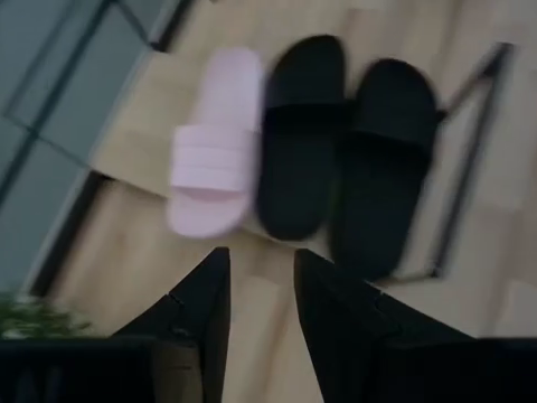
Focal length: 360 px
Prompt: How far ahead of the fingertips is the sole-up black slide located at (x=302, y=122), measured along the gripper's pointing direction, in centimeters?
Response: 33.0 cm

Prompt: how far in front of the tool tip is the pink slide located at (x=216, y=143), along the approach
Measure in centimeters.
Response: 30.5 cm

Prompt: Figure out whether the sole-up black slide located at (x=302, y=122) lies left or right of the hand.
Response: right

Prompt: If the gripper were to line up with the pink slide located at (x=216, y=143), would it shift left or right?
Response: left

